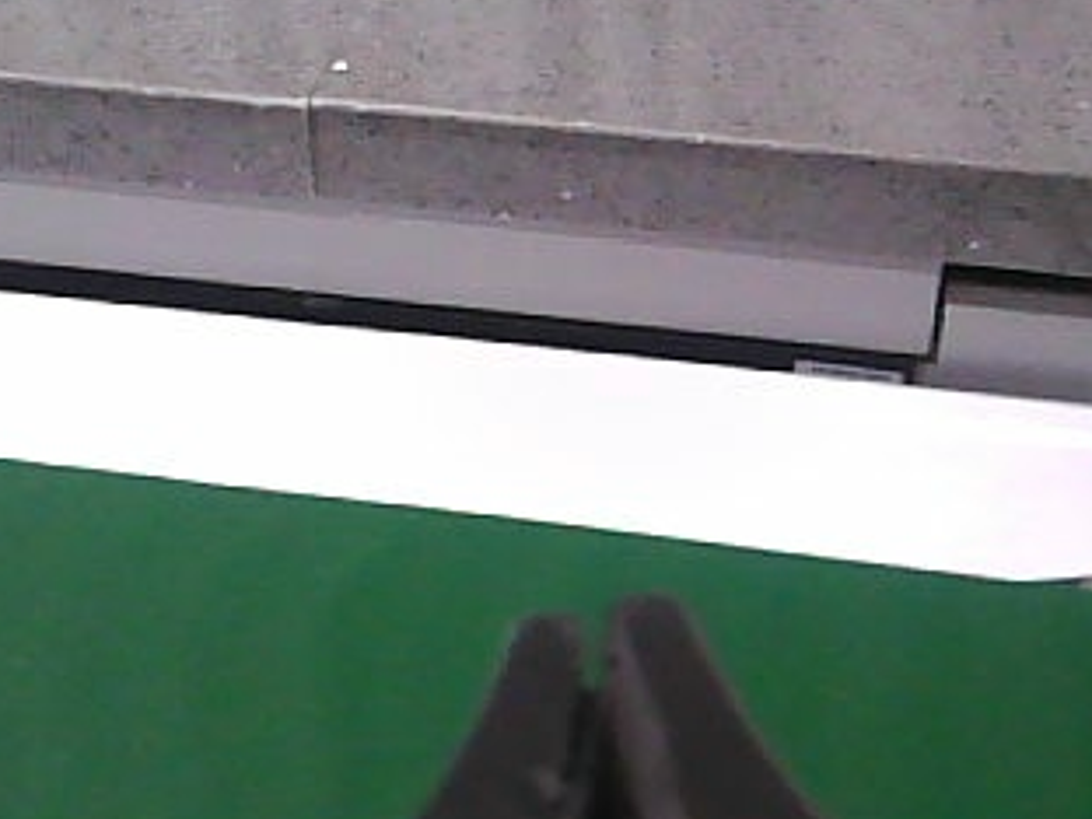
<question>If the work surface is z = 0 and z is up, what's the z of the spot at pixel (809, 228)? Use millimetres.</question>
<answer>61</answer>
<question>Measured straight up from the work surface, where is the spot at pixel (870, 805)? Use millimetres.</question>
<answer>68</answer>
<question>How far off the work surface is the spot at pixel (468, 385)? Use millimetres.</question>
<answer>0</answer>
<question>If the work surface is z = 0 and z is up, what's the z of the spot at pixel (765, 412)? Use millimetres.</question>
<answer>0</answer>
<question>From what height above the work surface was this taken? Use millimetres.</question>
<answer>365</answer>
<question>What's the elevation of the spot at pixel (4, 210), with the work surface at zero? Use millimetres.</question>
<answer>27</answer>
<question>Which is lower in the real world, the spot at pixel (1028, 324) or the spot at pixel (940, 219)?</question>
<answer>spot at pixel (1028, 324)</answer>
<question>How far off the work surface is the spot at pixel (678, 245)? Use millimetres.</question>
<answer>43</answer>
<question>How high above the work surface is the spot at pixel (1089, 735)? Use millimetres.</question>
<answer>69</answer>
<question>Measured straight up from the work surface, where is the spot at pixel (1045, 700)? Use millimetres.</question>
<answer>68</answer>
